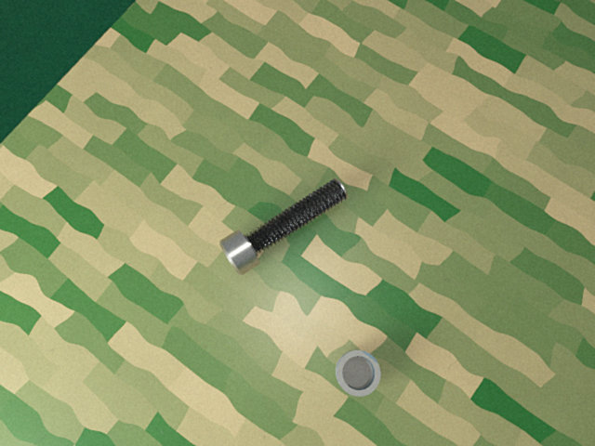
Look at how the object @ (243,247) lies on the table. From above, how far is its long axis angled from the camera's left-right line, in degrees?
33
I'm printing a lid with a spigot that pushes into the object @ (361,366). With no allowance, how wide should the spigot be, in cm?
2.3
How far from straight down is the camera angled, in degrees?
15
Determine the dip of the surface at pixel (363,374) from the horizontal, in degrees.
0
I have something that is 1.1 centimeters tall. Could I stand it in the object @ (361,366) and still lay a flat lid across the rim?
yep
